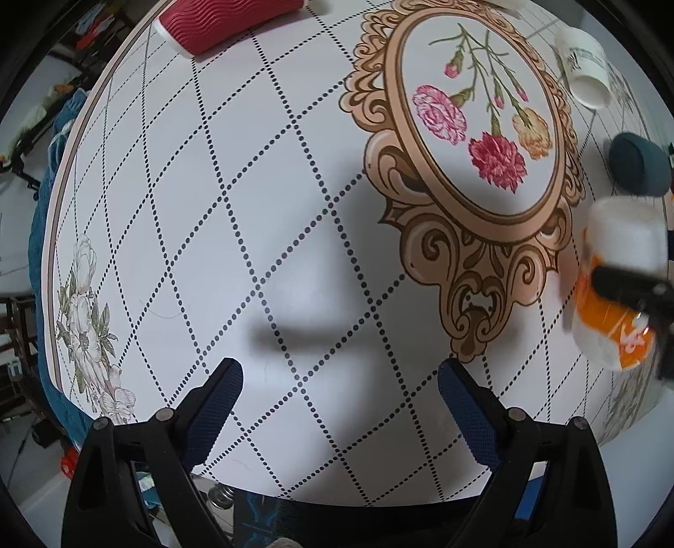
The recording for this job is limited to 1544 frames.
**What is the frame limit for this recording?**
1544 frames

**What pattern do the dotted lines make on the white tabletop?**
A diamond lattice

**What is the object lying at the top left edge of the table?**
It is a red cup with a wavy ridged surface, lying on its side.

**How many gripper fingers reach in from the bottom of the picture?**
Two

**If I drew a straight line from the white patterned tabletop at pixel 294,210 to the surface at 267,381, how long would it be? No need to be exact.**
113 mm

